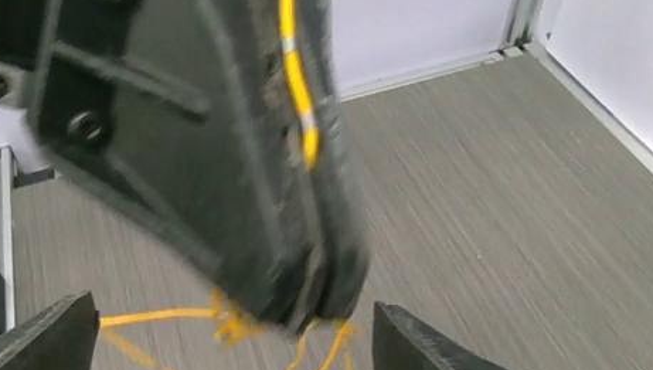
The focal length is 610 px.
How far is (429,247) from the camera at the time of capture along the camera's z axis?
2.150ft

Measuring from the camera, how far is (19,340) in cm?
10.2

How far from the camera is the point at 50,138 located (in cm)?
12.9

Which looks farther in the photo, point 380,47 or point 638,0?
point 380,47

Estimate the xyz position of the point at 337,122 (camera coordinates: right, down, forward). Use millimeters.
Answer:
(1, -10, 103)

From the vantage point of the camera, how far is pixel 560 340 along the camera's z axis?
581mm

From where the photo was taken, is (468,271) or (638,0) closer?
(468,271)

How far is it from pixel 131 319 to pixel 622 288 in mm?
481

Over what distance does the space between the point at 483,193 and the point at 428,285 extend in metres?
0.143

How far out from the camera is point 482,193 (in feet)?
2.322

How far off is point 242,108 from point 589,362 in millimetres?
557

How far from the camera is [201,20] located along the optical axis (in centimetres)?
10.4

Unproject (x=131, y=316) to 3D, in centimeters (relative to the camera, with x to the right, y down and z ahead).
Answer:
(-19.8, 13.3, 59.3)

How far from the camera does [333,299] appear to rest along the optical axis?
9.3 cm

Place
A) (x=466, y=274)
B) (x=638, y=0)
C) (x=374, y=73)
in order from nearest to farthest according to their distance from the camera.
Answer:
(x=466, y=274) < (x=638, y=0) < (x=374, y=73)

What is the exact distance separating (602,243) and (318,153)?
2.071 feet

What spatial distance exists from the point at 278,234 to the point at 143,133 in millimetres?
49

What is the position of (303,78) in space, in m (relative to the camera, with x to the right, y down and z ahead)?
(-0.004, -0.017, 0.102)

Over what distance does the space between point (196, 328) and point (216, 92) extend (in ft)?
1.707

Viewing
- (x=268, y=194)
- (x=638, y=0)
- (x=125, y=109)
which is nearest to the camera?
(x=268, y=194)

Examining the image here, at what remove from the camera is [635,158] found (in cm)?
74.5

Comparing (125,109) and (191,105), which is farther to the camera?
(125,109)

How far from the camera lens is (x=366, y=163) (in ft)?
2.437
